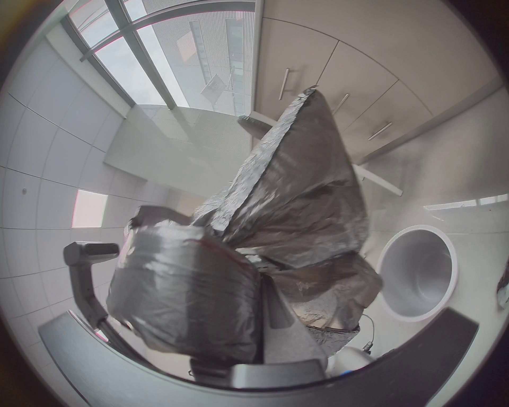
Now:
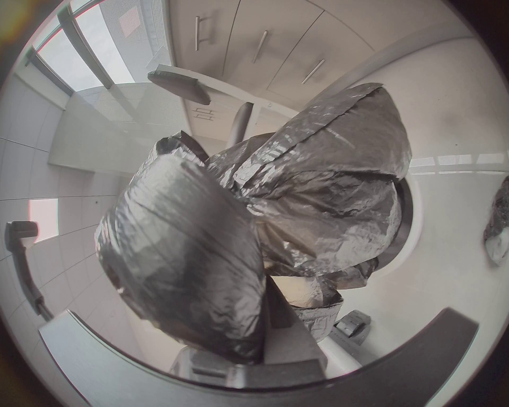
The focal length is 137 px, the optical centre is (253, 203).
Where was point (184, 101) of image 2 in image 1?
[253, 139]
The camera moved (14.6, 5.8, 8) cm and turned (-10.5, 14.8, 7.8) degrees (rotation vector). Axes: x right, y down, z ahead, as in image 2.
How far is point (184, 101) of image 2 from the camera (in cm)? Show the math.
Match in image 1: (253, 139)
Lens distortion: too large to triangulate
Depth by eye ≈ 68.4 cm
